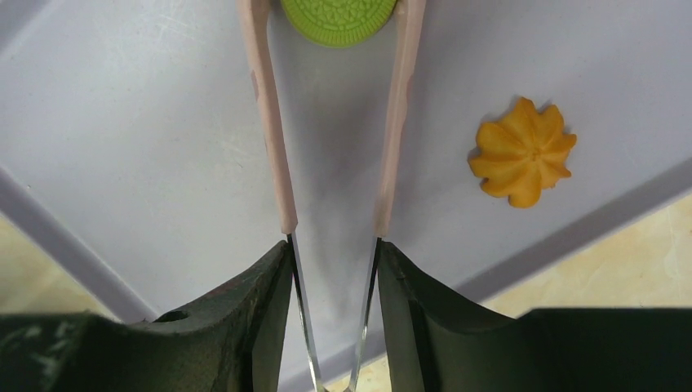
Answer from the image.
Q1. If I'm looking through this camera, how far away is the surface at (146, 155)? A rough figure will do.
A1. It's roughly 0.16 m from the lens.

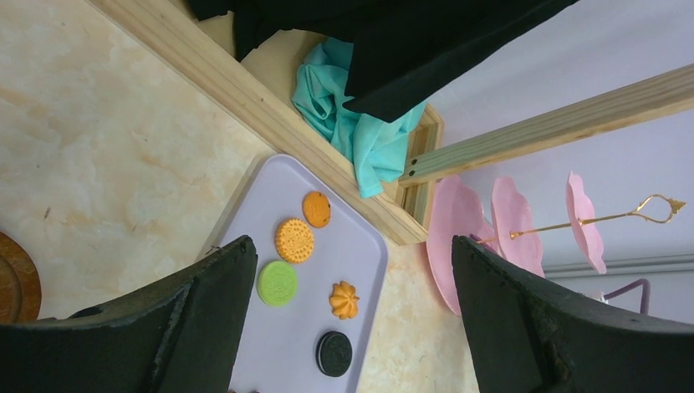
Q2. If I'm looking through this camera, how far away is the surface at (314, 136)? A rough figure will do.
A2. It's roughly 0.38 m from the lens.

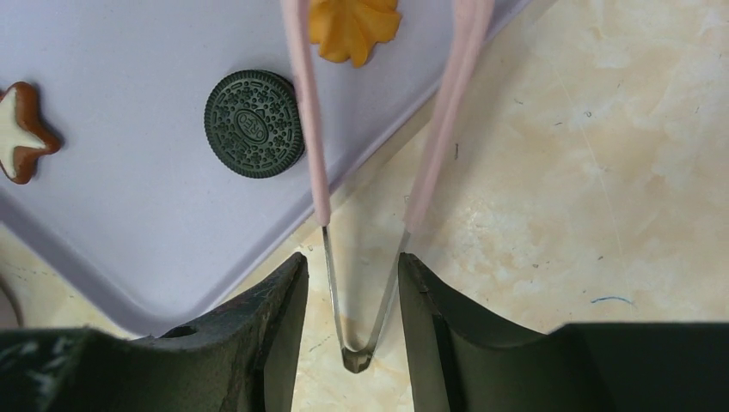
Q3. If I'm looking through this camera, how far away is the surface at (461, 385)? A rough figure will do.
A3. It's roughly 0.06 m from the lens.

